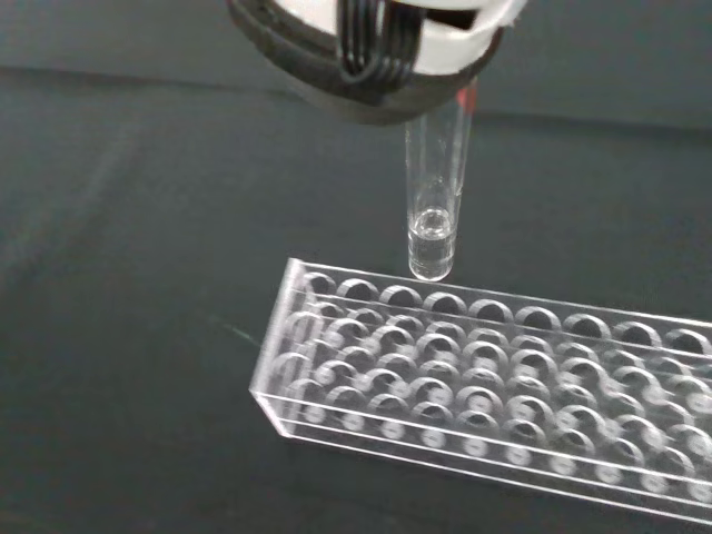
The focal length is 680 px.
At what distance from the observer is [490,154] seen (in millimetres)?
502

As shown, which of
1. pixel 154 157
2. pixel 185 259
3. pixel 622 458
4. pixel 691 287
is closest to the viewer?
pixel 622 458

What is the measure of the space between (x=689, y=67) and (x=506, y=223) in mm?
202

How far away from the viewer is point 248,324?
1.478 ft

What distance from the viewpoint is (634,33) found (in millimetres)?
548

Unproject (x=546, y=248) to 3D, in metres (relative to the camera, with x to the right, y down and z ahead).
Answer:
(0.126, -0.013, 0.457)

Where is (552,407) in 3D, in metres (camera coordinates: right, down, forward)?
(0.113, 0.082, 0.400)

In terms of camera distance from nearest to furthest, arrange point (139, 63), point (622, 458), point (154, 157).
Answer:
point (622, 458), point (154, 157), point (139, 63)

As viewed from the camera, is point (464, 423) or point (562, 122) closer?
point (464, 423)

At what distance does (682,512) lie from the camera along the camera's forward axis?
36.6 centimetres

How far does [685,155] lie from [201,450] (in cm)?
38.3

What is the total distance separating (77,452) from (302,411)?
0.457 ft

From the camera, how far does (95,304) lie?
1.544 feet

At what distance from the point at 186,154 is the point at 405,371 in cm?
25.0

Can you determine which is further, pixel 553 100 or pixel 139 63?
pixel 139 63

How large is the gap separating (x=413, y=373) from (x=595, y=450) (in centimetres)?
11.1

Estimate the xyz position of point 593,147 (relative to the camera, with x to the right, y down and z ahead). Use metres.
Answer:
(0.170, -0.088, 0.495)

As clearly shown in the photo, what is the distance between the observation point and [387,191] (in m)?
0.494

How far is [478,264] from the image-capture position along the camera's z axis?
1.497ft

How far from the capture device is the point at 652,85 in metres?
0.520

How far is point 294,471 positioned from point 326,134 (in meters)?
0.258

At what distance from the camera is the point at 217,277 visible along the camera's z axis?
47.2cm
